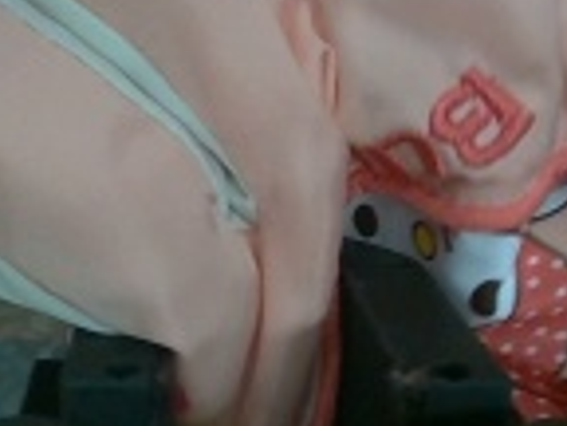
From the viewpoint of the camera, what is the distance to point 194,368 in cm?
7.7

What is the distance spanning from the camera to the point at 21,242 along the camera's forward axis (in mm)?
68

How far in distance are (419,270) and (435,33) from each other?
23 mm

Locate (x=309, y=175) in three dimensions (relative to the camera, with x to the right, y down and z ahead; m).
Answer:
(0.002, -0.003, 0.079)

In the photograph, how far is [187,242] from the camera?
74 mm

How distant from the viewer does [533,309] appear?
9.1 cm

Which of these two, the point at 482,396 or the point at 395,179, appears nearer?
the point at 482,396

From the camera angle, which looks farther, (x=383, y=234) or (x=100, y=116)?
(x=383, y=234)

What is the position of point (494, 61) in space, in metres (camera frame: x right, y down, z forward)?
(0.021, -0.015, 0.092)

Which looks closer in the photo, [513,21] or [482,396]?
[482,396]

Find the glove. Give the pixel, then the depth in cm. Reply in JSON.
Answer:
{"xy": [124, 112], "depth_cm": 7.2}

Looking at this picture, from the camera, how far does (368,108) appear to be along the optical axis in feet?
0.27

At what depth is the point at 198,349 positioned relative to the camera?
2.99 inches

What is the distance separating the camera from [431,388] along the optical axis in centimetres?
6.6

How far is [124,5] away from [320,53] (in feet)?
0.06

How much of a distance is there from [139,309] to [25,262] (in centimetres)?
1.1

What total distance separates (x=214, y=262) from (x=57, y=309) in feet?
0.05

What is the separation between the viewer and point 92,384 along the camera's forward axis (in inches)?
2.57
